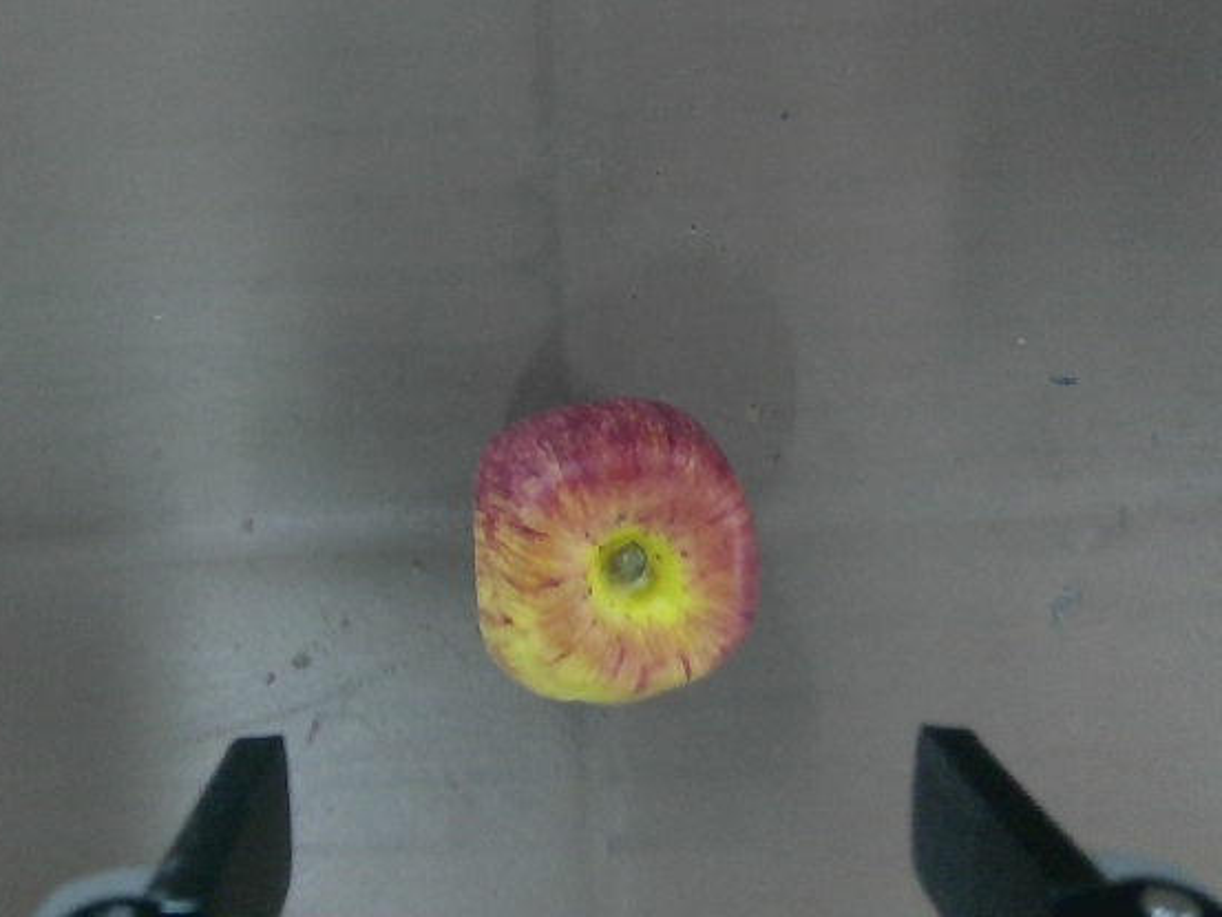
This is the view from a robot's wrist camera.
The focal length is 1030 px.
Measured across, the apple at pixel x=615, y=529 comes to 6 cm.
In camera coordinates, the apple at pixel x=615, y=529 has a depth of 22 cm.
